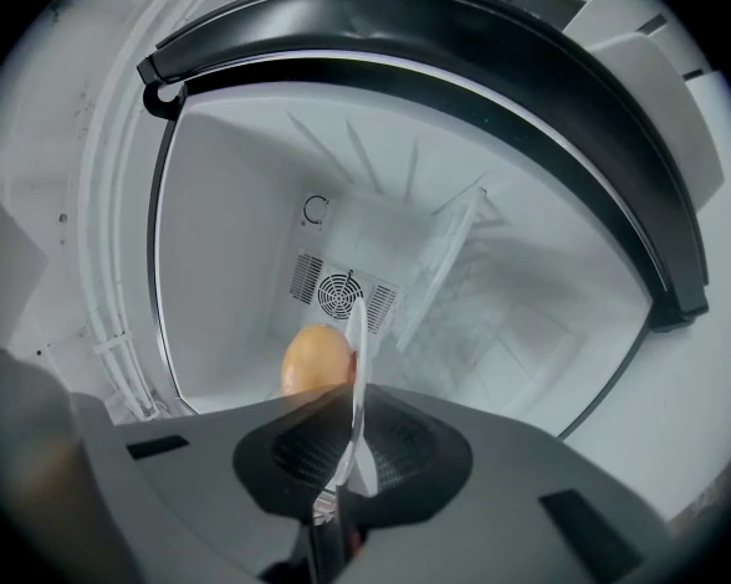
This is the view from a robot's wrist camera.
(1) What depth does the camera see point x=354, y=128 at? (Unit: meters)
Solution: Around 0.090 meters
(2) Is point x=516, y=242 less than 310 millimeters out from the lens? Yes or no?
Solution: Yes
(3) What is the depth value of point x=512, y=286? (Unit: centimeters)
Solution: Around 25.6 centimeters
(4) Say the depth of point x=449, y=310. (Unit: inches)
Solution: Around 11.7 inches
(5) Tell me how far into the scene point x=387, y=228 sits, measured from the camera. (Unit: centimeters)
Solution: Around 28.0 centimeters
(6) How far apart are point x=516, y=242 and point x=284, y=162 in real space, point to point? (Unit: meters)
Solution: Around 0.292 meters
